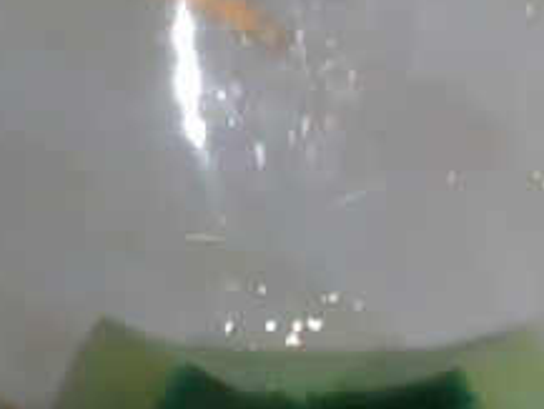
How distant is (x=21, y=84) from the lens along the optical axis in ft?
0.739

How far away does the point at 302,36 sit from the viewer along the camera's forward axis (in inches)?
9.12

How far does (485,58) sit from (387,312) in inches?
2.13

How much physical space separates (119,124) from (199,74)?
0.019 meters

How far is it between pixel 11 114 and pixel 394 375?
0.303ft

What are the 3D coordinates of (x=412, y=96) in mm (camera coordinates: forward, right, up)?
(233, 28, 21)

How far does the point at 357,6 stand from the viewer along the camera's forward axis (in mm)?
233

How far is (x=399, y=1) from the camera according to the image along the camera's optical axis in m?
0.234

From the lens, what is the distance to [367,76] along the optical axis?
9.16 inches

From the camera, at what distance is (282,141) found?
0.230m

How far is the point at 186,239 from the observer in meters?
0.227

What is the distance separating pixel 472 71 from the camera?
0.235 meters

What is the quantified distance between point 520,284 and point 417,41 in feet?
0.172

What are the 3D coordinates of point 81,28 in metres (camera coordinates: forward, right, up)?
(0.227, -0.038, 0.035)

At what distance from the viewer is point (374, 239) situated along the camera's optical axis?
23.1 cm

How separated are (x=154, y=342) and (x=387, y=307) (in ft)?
0.154

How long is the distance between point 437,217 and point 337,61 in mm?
37

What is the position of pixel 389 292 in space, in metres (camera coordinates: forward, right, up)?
(0.231, 0.023, -0.018)
